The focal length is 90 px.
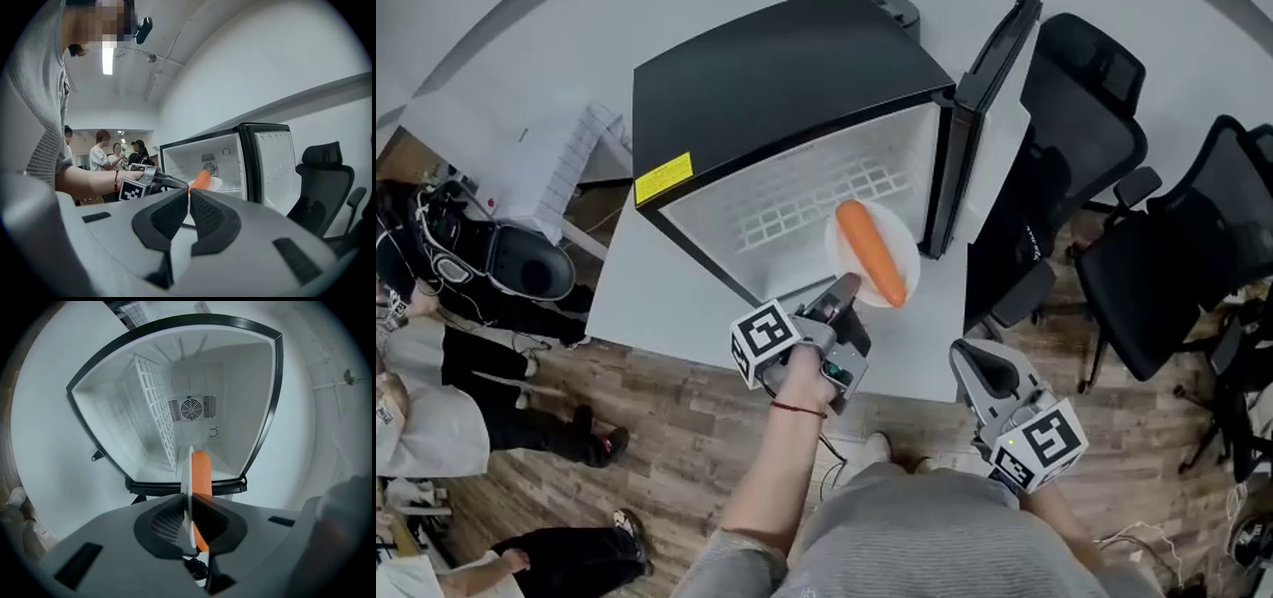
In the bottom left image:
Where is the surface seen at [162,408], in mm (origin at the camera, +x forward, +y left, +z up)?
(244, 72, 126)

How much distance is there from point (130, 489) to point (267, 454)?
1.129 meters

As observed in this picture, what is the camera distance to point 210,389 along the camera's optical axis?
0.905 feet

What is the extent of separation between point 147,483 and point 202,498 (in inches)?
11.81

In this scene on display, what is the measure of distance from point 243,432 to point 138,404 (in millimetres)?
382

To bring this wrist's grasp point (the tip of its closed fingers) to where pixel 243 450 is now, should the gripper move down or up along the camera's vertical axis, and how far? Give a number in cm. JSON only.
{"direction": "up", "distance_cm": 5.4}

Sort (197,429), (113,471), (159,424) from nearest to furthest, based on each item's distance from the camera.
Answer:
(159,424)
(113,471)
(197,429)

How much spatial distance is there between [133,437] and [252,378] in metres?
0.422

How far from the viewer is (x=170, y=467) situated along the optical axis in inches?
13.56

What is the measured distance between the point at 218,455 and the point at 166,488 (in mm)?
248

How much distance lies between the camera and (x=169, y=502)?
0.264 ft

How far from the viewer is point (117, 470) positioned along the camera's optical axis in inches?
11.17

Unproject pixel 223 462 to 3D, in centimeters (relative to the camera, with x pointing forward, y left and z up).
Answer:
(32.6, -14.4, -5.2)

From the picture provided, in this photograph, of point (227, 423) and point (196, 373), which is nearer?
point (196, 373)

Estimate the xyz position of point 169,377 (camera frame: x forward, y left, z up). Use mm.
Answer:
(250, 57, 253)

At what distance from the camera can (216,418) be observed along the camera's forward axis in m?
0.352

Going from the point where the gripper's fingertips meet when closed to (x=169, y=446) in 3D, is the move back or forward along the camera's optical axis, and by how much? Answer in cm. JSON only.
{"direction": "forward", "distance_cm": 16.8}

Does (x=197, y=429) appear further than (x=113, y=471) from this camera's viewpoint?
Yes

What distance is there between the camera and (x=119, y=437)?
0.850 feet

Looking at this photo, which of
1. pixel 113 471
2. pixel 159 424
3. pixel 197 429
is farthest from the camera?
pixel 197 429

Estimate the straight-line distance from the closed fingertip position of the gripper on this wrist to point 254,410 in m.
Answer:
0.202

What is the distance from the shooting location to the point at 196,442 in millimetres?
436

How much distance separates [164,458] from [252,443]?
33.0 cm

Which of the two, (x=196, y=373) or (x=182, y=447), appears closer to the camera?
(x=196, y=373)

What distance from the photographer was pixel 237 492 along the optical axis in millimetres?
266

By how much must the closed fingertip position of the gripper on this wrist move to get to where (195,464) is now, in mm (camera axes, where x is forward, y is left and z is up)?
(37, -7, 29)

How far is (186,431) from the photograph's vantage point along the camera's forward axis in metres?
0.397
